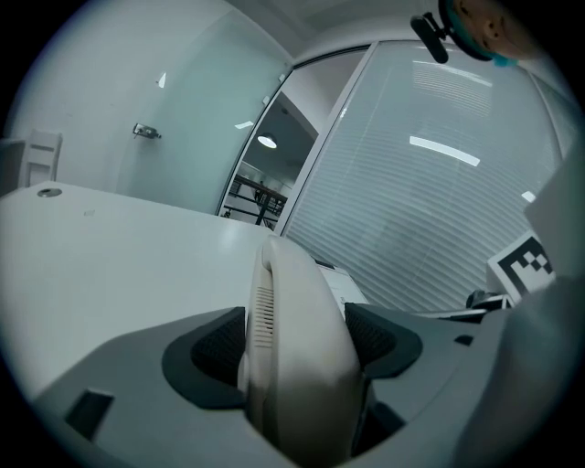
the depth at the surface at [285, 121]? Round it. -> 100 in.
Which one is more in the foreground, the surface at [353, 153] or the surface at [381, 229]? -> The surface at [381, 229].
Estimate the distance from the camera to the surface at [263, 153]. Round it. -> 137 in.
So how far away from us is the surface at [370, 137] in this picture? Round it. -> 18 in.
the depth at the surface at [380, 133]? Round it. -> 17 in.
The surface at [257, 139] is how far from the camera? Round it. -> 123 in.
